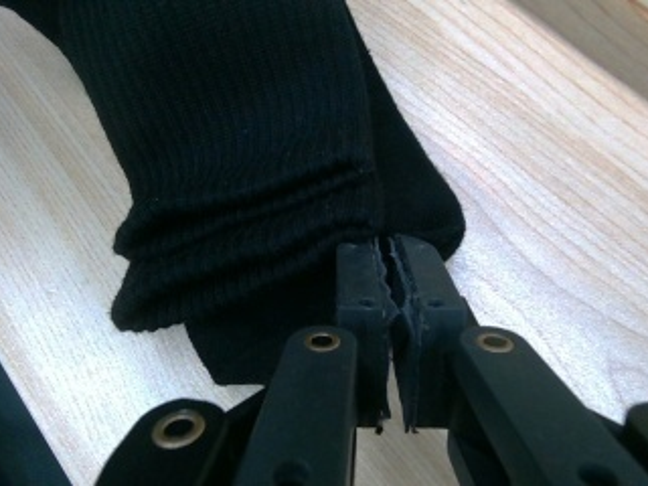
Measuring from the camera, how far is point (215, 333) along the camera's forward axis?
99 millimetres

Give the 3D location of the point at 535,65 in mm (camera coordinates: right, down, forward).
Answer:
(67, -56, 136)

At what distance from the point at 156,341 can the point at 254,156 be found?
2.77 inches

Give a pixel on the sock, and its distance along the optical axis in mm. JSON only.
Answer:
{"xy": [241, 130], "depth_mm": 103}

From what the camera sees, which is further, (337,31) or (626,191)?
(626,191)

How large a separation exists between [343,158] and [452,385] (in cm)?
5.3

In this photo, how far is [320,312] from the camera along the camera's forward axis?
9.8 cm

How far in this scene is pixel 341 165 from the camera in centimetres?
9.8

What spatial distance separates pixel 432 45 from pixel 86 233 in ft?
0.43

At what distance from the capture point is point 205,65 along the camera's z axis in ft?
0.34

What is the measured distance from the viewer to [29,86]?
170 mm

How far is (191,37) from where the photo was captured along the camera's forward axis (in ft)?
0.33

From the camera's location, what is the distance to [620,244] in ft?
0.39

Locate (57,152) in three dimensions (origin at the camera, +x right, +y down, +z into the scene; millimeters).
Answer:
(-95, -32, 161)

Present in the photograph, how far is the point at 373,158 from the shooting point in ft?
0.33

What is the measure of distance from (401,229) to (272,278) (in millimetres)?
31

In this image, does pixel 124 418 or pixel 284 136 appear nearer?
pixel 284 136

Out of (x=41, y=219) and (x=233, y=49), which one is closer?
(x=233, y=49)
